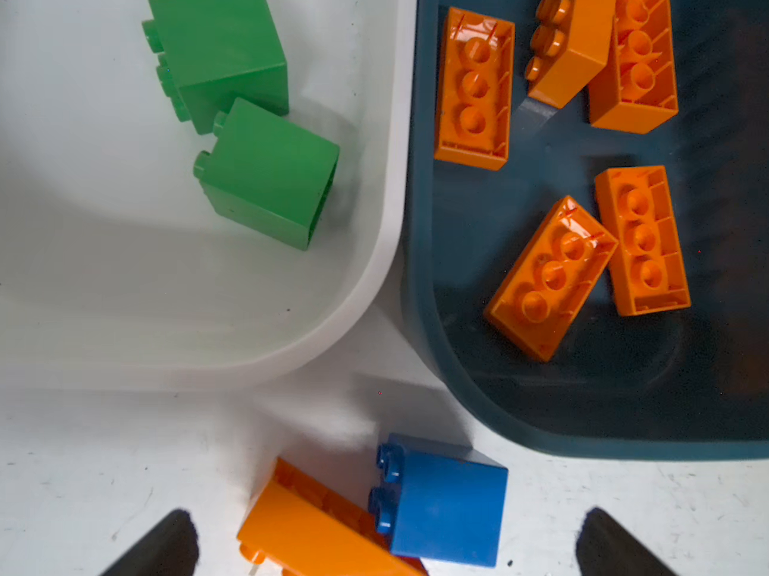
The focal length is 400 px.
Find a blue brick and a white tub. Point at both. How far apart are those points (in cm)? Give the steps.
Blue brick: pixel (436, 501), depth ≈ 13.8 cm
White tub: pixel (27, 249), depth ≈ 14.8 cm
Gap across the image ≈ 17.1 cm
Depth gap = 14.8 - 13.8 = 1.0 cm
Total distance = √(gap across the image² + depth gap²) = √(17.1² + 1.0²) = 17.1 cm
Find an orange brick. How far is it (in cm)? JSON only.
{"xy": [305, 528], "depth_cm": 12.9}
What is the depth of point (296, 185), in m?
0.138
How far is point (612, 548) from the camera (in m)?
0.081
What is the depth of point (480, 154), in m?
0.174
